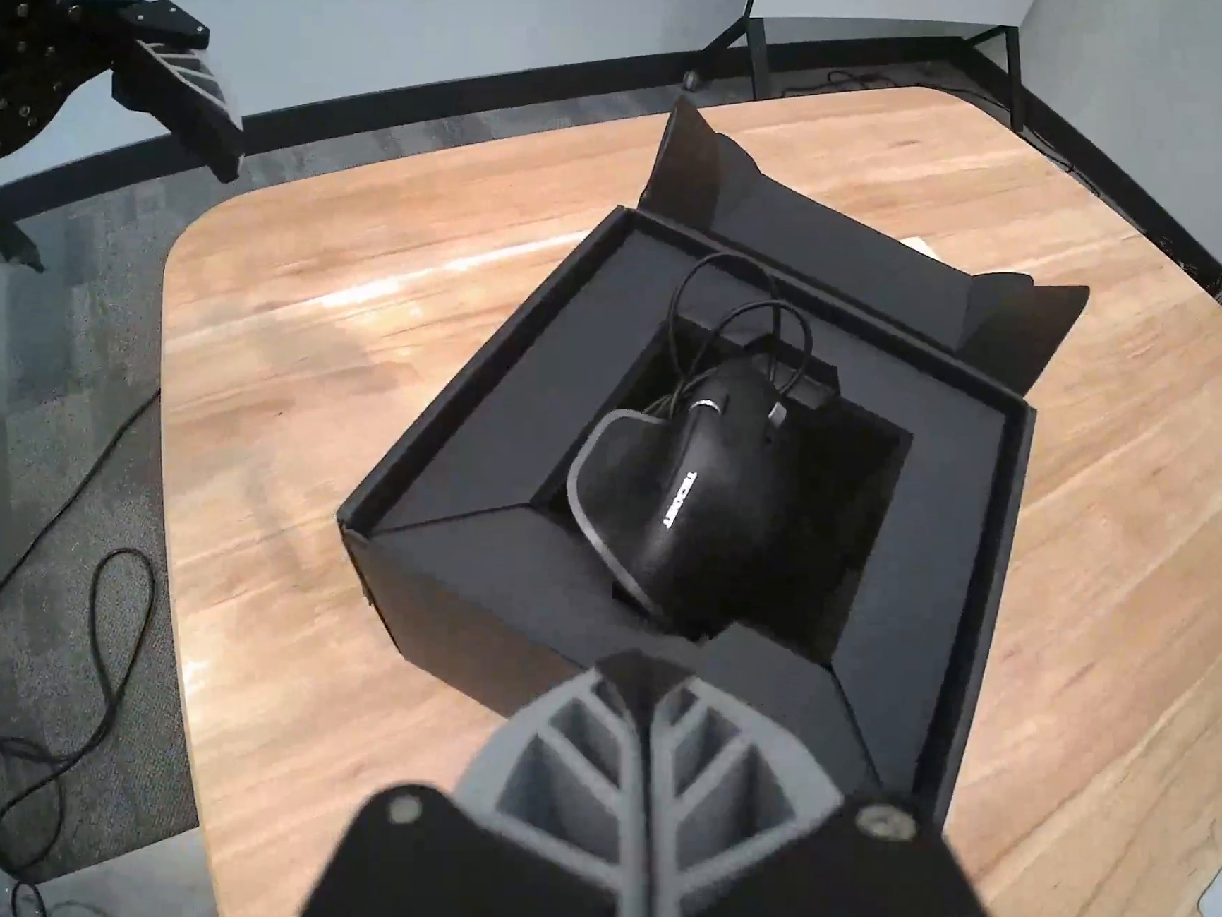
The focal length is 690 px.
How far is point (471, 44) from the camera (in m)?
1.699
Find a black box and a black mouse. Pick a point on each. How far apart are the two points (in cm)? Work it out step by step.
Black box: pixel (484, 580), depth: about 23.1 cm
Black mouse: pixel (684, 498), depth: about 23.1 cm
Offset across the image: about 7.4 cm
Depth offset = 23.1 - 23.1 = 0.0 cm
Total distance = sqrt(offset across the image^2 + depth offset^2) = sqrt(7.4^2 + 0.0^2) = 7.4 cm
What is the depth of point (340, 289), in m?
0.481
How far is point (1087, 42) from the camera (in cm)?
207.1
